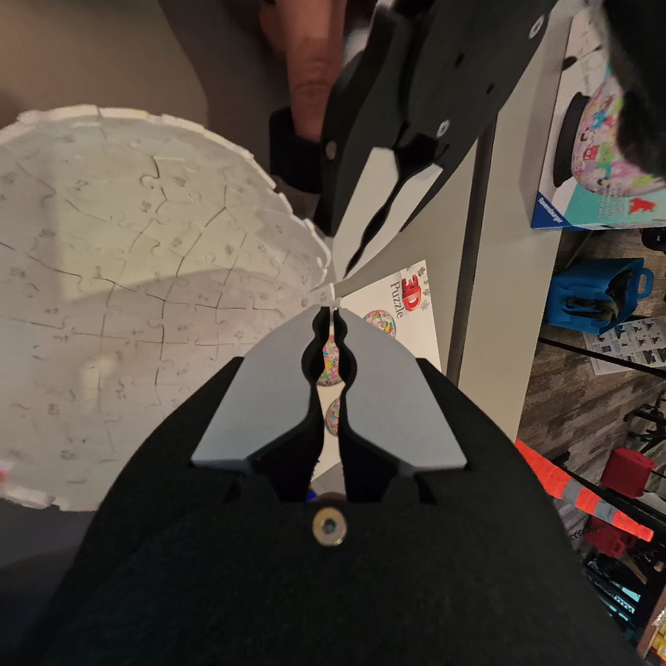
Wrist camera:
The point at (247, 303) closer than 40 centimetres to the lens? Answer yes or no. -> Yes
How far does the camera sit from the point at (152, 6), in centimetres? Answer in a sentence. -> The point at (152, 6) lies at roughly 13.5 centimetres from the camera.
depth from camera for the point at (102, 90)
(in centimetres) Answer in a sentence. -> The distance between the lens and the point at (102, 90) is 13.4 centimetres.
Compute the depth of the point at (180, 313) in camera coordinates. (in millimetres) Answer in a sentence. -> In camera coordinates, the point at (180, 313) has a depth of 166 millimetres.
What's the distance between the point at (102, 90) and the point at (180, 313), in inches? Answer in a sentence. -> The distance separating the point at (102, 90) and the point at (180, 313) is roughly 4.4 inches.
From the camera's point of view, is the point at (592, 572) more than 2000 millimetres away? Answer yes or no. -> Yes
